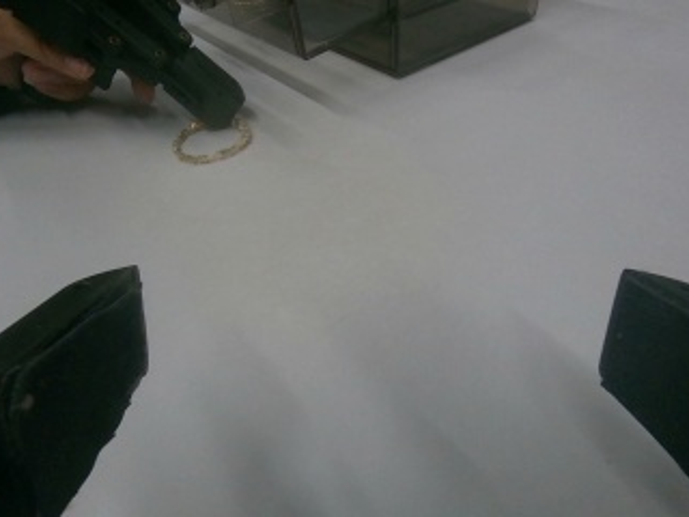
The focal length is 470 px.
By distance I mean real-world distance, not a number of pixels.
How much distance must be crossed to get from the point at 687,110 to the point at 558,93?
0.060 m

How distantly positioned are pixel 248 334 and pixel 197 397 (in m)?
0.027

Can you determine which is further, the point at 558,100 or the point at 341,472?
the point at 558,100

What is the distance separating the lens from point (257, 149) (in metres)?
0.247

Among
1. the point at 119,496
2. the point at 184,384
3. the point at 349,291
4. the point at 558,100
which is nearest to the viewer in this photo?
the point at 119,496

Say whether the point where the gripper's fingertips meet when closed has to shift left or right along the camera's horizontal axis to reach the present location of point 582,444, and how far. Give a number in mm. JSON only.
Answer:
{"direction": "right", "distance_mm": 60}

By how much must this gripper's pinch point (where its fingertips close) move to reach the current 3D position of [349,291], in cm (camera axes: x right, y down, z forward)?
(-0.2, 0.6, 5.9)

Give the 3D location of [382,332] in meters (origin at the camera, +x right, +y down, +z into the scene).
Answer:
(0.012, 0.025, 0.158)

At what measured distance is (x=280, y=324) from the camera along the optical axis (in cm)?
16.3

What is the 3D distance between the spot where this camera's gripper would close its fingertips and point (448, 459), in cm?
5.5

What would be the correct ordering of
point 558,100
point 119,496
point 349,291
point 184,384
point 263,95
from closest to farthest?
1. point 119,496
2. point 184,384
3. point 349,291
4. point 558,100
5. point 263,95

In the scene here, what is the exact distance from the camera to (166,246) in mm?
197

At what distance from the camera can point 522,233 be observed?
0.186 metres

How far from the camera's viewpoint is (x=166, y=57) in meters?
0.239

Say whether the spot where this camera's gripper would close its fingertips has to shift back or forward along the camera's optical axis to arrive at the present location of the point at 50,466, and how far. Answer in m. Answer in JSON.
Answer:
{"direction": "back", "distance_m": 0.051}

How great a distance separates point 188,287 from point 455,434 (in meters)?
0.109

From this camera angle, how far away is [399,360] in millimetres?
150

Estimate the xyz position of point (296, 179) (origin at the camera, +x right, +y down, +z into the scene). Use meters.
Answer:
(-0.024, -0.038, 0.224)

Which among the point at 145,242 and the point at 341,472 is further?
the point at 145,242

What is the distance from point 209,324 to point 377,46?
0.210 meters

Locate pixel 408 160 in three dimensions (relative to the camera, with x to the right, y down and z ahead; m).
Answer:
(0.030, -0.047, 0.228)

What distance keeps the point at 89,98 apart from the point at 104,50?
92mm

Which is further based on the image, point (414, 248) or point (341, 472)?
point (414, 248)

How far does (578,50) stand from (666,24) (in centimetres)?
6.9

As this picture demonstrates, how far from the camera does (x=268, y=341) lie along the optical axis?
6.25 inches

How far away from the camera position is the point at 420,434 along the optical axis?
13.3cm

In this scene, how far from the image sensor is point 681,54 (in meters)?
0.281
